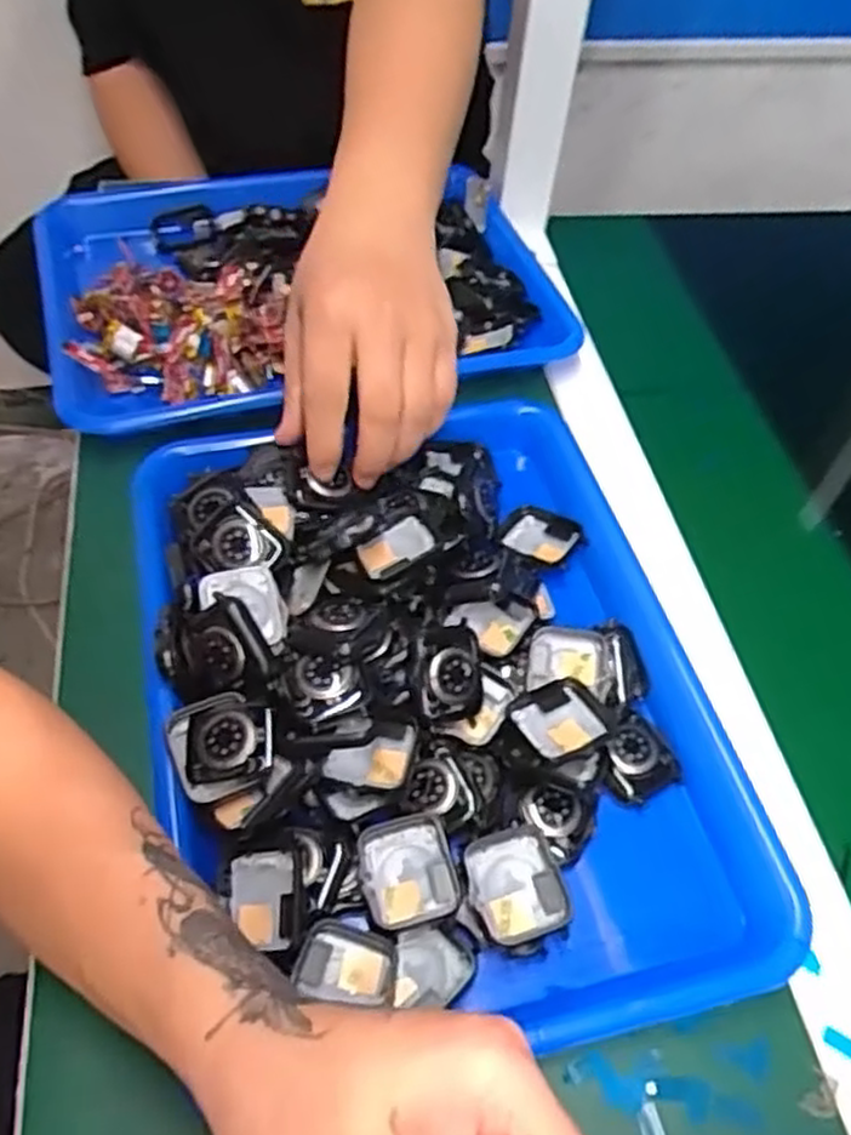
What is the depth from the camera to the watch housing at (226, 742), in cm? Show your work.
Edges: (220, 694), (219, 800)
Actual size parallel to the image plane ≈ 4.5 cm
Size in the image = sqrt((220 - 219)^2 + (800 - 694)^2) = 106 px
Focal length ≈ 860 px
Distance from the camera = focal length * actual size / size in the image = 860 * 4.5 / 106 = 36.5 cm
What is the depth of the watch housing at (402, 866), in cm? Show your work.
Edges: (393, 820), (421, 924)
Actual size parallel to the image plane ≈ 4.4 cm
Size in the image = sqrt((421 - 393)^2 + (924 - 820)^2) = 108 px
Distance from the camera = focal length * actual size / size in the image = 860 * 4.4 / 108 = 35.0 cm
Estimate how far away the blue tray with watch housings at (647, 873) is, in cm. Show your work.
Edges: (156, 809), (764, 809)
Actual size parallel to the image plane ≈ 29.0 cm
Size in the image = 764 - 156 = 608 px
Distance from the camera = focal length * actual size / size in the image = 860 * 29.0 / 608 = 41.0 cm
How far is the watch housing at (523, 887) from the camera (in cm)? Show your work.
Edges: (497, 832), (533, 942)
Actual size parallel to the image plane ≈ 4.7 cm
Size in the image = sqrt((533 - 497)^2 + (942 - 832)^2) = 116 px
Distance from the camera = focal length * actual size / size in the image = 860 * 4.7 / 116 = 34.8 cm
